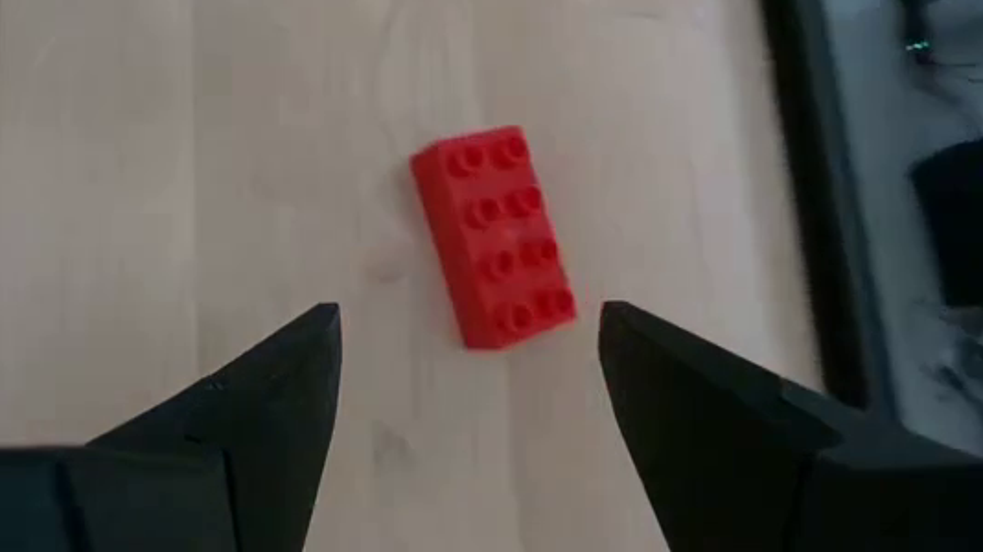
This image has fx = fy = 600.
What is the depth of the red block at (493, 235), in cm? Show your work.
Actual size: about 5.8 cm
Edges: (463, 136), (524, 337)
Apparent size = sqrt((524 - 463)^2 + (337 - 136)^2) = 210 px
Depth = focal length * actual size / apparent size = 600 * 5.8 / 210 = 16.6 cm
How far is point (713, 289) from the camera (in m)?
0.226
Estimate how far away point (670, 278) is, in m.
0.218
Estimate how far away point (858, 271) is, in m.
0.248
